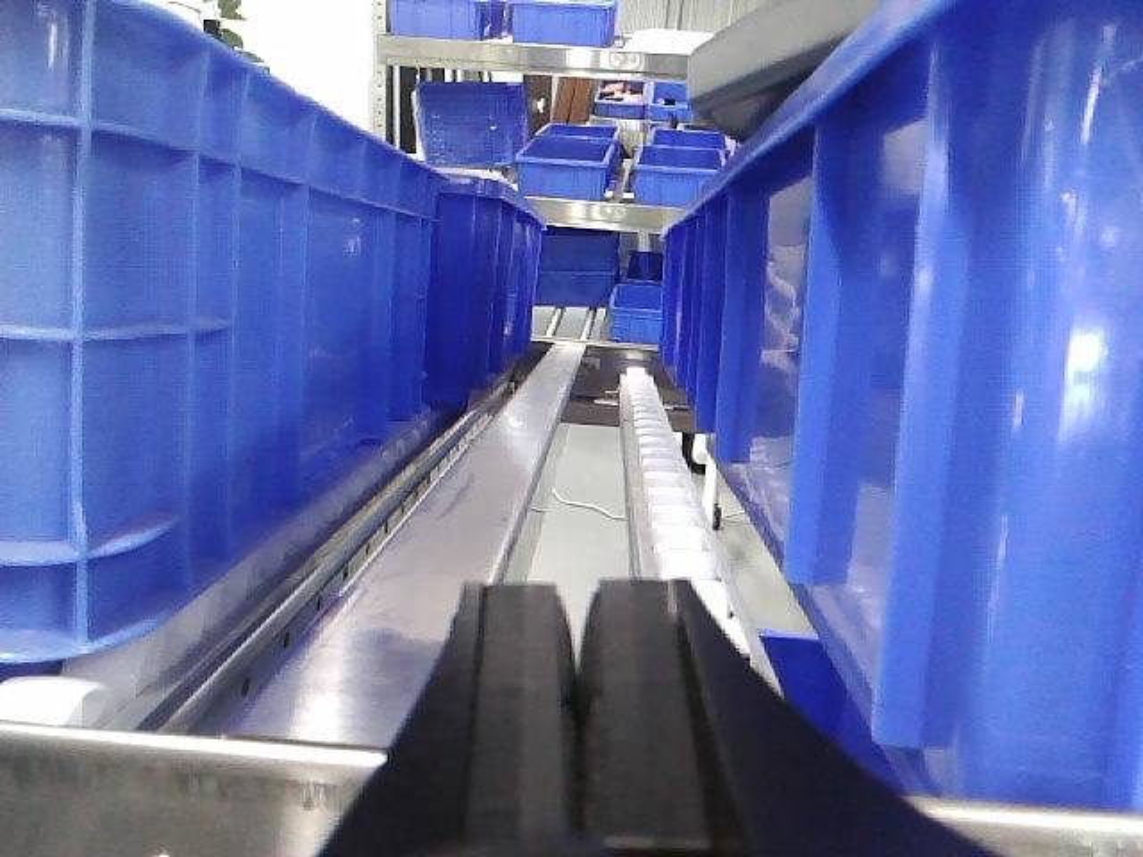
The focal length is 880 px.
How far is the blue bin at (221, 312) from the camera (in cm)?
26.4
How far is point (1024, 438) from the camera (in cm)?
16.6
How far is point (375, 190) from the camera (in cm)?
44.1
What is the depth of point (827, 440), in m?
0.263
